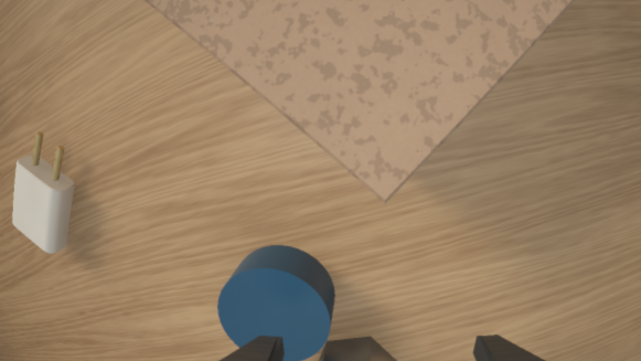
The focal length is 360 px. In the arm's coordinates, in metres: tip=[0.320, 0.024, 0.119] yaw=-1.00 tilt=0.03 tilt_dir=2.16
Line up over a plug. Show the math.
Plug: pixel (42, 199)
Where the gripper would land: (378, 289)
Offset right in the image ≈ -0.170 m
Offset up in the image ≈ 0.046 m
Image right, in the arm's axes = (cos(yaw), sin(yaw)) = (cos(-1.00), sin(-1.00)) = (0.540, -0.841)
Image up, in the arm's axes = (-sin(yaw), cos(yaw)) = (0.841, 0.540)
Move = offset right × image right + offset up × image up = -0.170 × (0.540, -0.841) + 0.046 × (0.841, 0.540) = (-0.053, 0.168) m
New position = tip + move = (0.320, 0.024) + (-0.053, 0.168) = (0.267, 0.192) m
Length of the move = √((-0.053)² + 0.168²) = 0.176 m
Lined up before moving (within 0.02 m)? 0.176 ≥ 0.02, so no
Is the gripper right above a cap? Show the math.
Cap: pixel (279, 300)
Where the gripper would land: (378, 289)
Offset right in the image ≈ -0.040 m
Offset up in the image ≈ 0.007 m, after correcting for the viewing angle (in raw pixels, the point is below the landing spot)
Image right, in the arm's axes = (cos(yaw), sin(yaw)) = (cos(-1.00), sin(-1.00)) = (0.540, -0.841)
Image up, in the arm's axes = (-sin(yaw), cos(yaw)) = (0.841, 0.540)
Move = offset right × image right + offset up × image up = -0.040 × (0.540, -0.841) + 0.007 × (0.841, 0.540) = (-0.016, 0.037) m
New position = tip + move = (0.320, 0.024) + (-0.016, 0.037) = (0.304, 0.061) m
Length of the move = √((-0.016)² + 0.037²) = 0.040 m
Lined up (within 0.02 m)? 0.040 ≥ 0.02, so no
